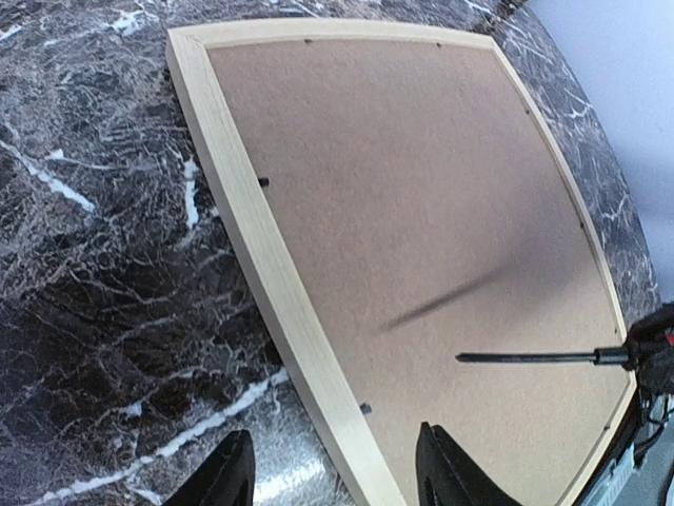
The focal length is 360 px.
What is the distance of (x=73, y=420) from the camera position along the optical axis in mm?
129

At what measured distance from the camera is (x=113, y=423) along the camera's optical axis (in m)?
0.137

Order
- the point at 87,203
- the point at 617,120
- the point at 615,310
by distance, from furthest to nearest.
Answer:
the point at 617,120, the point at 615,310, the point at 87,203

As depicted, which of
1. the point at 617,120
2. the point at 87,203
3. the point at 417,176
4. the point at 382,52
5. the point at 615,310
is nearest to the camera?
the point at 87,203

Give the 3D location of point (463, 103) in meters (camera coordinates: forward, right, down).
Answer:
(0.269, 0.114, -0.125)

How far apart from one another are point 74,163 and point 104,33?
103 millimetres

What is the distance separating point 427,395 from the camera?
186mm

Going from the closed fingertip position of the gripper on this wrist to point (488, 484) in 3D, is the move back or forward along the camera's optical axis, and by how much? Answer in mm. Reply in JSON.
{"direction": "back", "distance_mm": 33}

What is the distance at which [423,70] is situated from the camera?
0.850 feet

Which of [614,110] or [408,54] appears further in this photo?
[614,110]

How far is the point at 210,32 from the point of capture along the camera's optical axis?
7.21 inches

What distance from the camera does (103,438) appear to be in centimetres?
13.3

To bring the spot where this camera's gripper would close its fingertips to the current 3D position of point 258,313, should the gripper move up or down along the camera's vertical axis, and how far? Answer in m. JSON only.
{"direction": "up", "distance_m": 0.024}

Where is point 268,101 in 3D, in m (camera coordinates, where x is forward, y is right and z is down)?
(0.191, -0.034, -0.087)

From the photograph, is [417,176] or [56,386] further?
[417,176]

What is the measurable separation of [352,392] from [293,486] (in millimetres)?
64

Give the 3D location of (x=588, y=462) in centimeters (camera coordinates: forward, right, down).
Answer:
(23.0, 23.6, 18.8)

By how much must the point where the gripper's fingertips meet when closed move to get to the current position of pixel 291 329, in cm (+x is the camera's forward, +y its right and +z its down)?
(6.7, -1.9, -2.0)

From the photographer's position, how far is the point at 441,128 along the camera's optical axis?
0.247 metres

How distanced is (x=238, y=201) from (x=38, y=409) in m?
0.144

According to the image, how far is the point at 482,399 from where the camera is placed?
20.2 cm

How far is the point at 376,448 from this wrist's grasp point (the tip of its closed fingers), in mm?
82

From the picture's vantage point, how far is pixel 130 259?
0.525 ft

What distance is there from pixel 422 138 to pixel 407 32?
110mm

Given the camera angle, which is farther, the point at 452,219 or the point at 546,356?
the point at 452,219

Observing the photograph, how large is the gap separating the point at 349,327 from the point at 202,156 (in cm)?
11.6

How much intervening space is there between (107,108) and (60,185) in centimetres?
5.4
